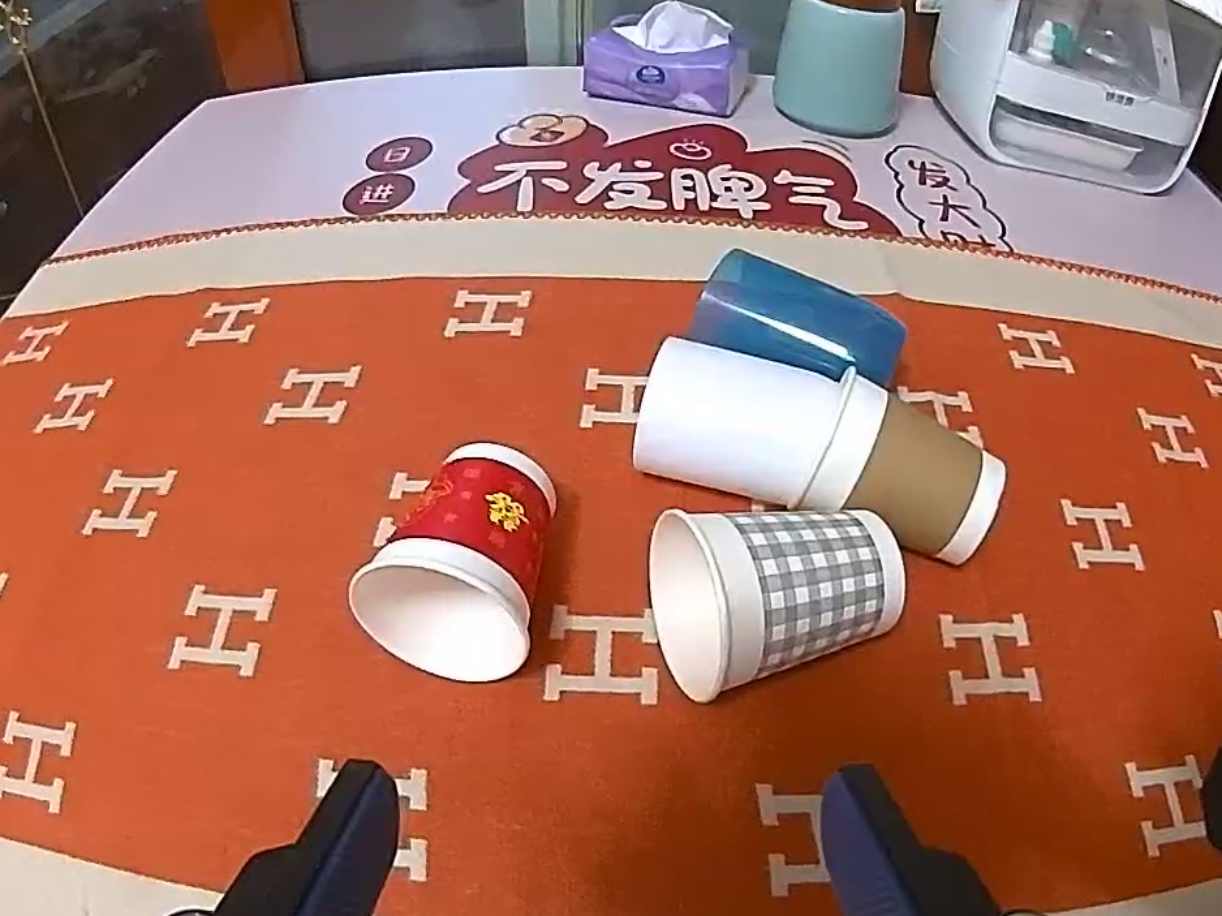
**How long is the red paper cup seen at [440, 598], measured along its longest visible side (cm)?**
9.9cm.

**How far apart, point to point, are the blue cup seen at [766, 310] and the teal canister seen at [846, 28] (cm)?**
38.4cm.

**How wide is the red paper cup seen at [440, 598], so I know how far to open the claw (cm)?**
6.1cm.

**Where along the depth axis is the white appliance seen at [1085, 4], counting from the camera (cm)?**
49.9cm.

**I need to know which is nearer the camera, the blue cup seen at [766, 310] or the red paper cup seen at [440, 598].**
The red paper cup.

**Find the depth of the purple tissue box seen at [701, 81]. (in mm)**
626mm.

